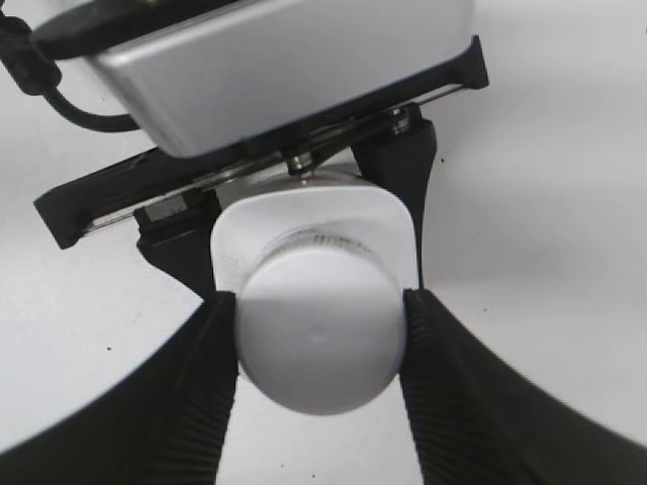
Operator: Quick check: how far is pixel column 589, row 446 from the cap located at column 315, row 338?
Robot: approx. 5.8 centimeters
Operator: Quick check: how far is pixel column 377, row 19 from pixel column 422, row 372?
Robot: approx. 6.7 centimeters
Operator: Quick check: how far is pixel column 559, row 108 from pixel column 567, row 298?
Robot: approx. 8.9 centimeters
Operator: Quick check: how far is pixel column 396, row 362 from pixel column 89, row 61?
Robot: approx. 8.3 centimeters
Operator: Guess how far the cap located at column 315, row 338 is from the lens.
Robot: approx. 10.9 centimeters
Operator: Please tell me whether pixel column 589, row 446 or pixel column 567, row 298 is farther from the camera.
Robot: pixel column 567, row 298
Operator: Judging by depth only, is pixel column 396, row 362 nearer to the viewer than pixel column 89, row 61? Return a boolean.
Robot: false
